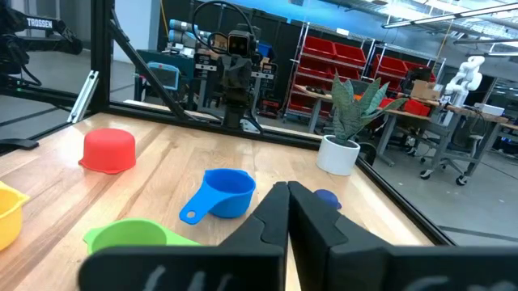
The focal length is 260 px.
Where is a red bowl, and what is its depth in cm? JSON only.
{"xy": [108, 152], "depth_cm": 42.1}
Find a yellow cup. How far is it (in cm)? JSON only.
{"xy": [13, 199], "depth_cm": 27.4}
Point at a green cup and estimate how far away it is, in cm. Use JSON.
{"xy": [132, 231], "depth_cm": 28.0}
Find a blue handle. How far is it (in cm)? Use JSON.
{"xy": [207, 197], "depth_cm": 34.5}
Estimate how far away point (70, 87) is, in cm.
311.0
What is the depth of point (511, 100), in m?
3.635
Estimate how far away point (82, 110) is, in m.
0.620
